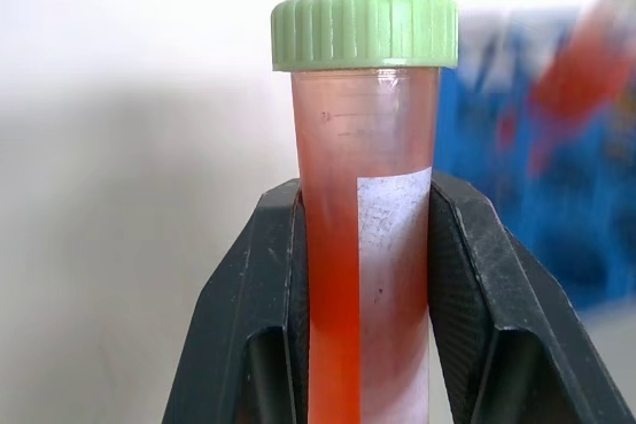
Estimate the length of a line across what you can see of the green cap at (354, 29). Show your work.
Physical size ≈ 3.1 cm
Edges: (273, 32), (456, 26)
Size in the image = √((456 − 273)² + (32 − 26)²) = 183 px
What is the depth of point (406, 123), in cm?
7.5
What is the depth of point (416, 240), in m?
0.08
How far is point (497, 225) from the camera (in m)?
0.07
